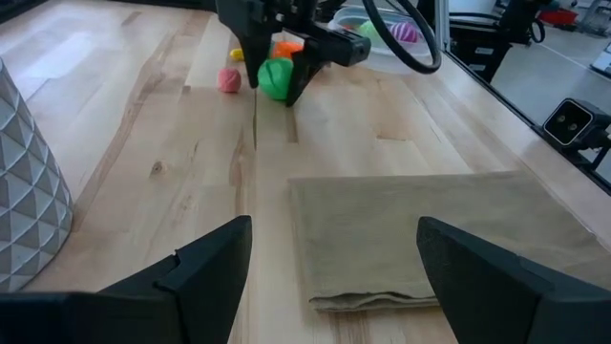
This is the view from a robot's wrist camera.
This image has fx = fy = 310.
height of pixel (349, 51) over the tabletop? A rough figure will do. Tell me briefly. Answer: It's 82 mm up.
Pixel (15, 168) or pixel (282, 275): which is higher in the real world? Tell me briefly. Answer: It's pixel (15, 168).
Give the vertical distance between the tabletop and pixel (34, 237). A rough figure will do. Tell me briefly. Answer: Its height is 27 mm.
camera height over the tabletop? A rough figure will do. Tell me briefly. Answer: It's 186 mm up.
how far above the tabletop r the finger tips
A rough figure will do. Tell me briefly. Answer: I'd estimate 101 mm.
